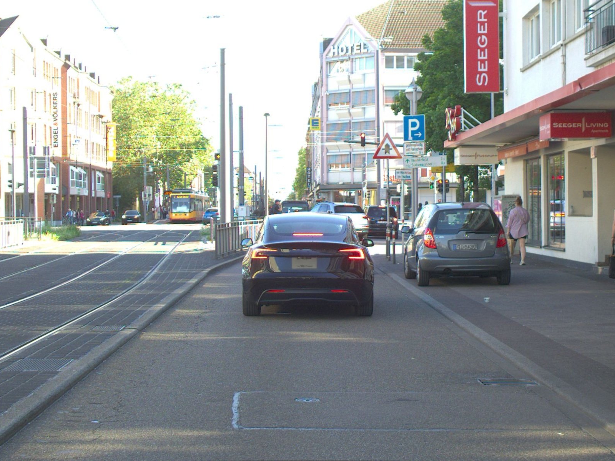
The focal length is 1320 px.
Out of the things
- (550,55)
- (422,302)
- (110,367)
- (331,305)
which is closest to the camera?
(110,367)

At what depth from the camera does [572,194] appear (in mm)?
31891

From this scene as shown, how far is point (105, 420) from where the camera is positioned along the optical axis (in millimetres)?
9507

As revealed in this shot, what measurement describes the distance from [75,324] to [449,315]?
553 cm

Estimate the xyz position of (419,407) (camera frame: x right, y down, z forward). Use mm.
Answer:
(858, 1350, 10094)

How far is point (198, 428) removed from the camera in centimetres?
921

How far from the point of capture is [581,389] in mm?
11101

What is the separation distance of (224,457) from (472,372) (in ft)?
15.6

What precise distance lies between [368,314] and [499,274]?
7.34 meters

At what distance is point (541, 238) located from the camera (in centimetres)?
3691

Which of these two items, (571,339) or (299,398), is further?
(571,339)

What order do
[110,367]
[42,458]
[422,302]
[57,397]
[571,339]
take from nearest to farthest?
[42,458] < [57,397] < [110,367] < [571,339] < [422,302]

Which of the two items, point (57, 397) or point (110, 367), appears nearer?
point (57, 397)

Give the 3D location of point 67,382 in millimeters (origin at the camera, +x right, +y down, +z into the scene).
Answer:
(-1985, 1253, 10885)

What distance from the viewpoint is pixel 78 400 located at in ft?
34.5

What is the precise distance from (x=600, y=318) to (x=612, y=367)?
538cm

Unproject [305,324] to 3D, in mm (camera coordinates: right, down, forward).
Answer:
(-25, 1237, 17548)

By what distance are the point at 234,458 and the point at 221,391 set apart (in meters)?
2.93

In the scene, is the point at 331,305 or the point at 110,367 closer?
the point at 110,367

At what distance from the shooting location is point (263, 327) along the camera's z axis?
55.2ft

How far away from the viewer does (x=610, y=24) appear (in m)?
27.8

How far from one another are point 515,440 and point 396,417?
1.12 m

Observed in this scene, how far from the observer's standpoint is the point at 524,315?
18264 mm
